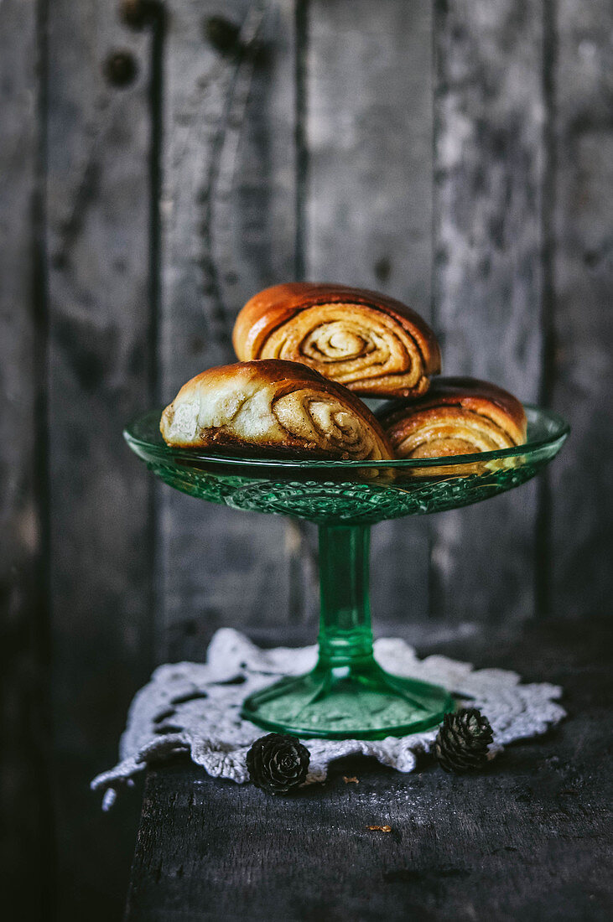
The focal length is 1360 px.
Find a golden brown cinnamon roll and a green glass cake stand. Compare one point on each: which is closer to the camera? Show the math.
Golden brown cinnamon roll: at (272, 415), depth ~ 59.5 cm
Green glass cake stand: at (345, 562), depth ~ 68.6 cm
Comparison: 59.5 < 68.6
Closer: golden brown cinnamon roll
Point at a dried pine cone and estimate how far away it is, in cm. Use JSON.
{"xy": [463, 741], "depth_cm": 62.2}
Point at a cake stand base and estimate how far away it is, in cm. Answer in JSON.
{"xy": [347, 703], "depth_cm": 67.6}
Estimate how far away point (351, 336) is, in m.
0.653
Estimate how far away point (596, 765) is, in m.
0.632
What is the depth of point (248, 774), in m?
0.618
